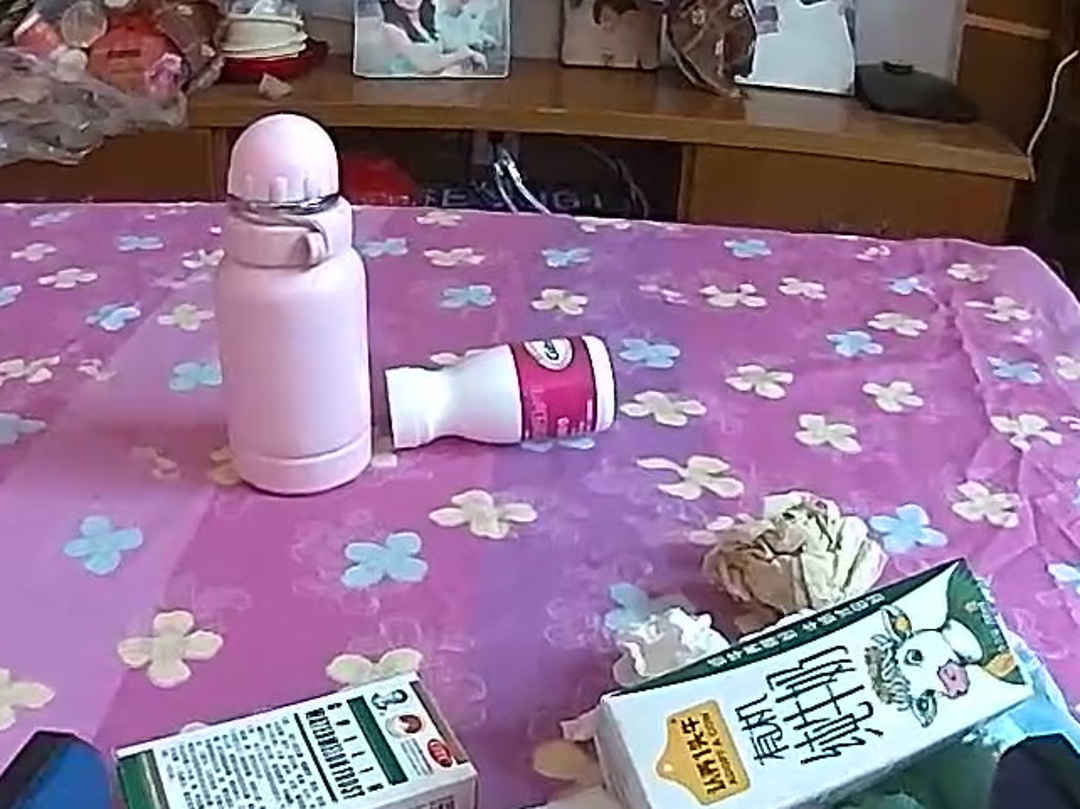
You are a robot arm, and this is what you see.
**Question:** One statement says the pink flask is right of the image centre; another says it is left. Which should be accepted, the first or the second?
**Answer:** the second

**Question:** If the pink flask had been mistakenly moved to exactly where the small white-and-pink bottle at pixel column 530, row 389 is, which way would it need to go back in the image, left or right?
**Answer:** left

